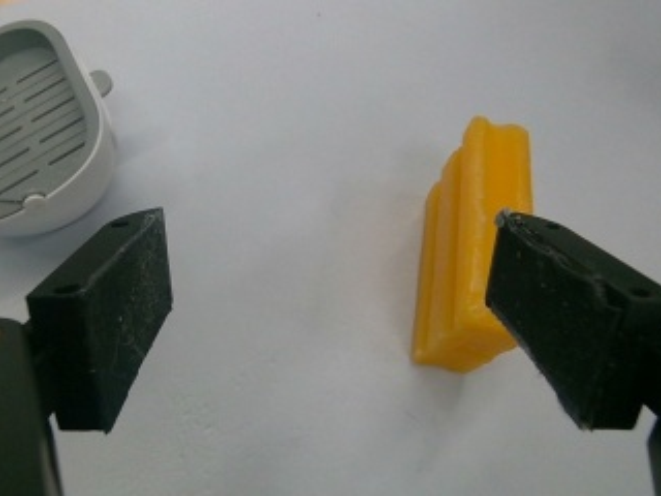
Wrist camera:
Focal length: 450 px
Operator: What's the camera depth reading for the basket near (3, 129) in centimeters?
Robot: It's about 22.5 cm away.
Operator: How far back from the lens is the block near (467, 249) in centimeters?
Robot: I'd estimate 18.6 cm.
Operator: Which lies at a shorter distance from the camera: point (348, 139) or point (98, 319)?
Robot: It looks like point (98, 319) is nearer.
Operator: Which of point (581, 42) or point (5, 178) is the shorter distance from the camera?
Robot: Point (5, 178) is closer.
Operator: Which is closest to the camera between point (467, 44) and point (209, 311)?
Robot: Pretty sure it's point (209, 311).
